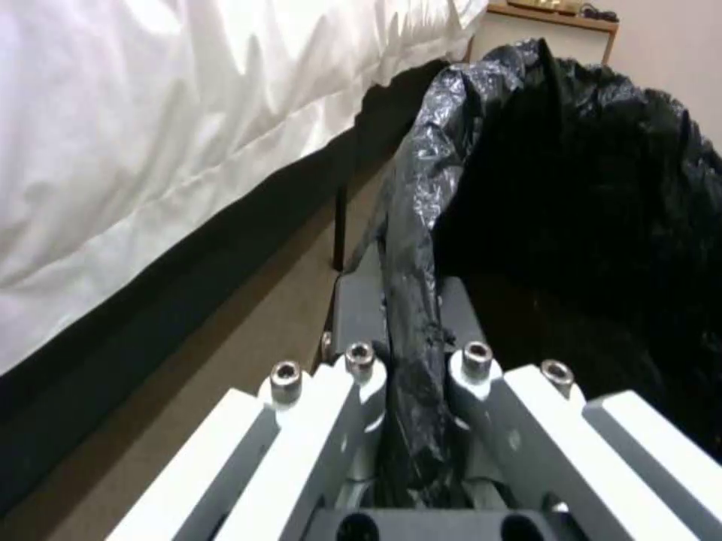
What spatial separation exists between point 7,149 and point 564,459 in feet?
0.812

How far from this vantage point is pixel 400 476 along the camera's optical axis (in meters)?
0.087

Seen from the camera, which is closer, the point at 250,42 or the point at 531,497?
the point at 531,497

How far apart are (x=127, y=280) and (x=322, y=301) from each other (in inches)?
20.58

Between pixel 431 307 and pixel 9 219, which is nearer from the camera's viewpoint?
pixel 431 307

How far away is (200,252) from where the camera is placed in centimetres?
38.2

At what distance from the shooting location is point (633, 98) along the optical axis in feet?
0.553

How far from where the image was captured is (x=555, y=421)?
0.219ft

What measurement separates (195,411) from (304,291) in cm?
29.8

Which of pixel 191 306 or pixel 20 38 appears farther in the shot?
pixel 191 306

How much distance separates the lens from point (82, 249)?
23.6 cm

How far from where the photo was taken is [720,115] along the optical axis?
1.245m

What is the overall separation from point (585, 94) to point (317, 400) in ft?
0.543

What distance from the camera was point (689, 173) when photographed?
174 millimetres

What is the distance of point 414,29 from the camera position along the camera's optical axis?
2.412ft

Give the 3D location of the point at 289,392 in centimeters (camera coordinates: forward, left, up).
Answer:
(8.3, 1.6, -2.1)

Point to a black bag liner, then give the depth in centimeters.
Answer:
(587, 188), 18.7 centimeters

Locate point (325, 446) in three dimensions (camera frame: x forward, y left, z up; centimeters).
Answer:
(6.9, 0.7, -2.5)
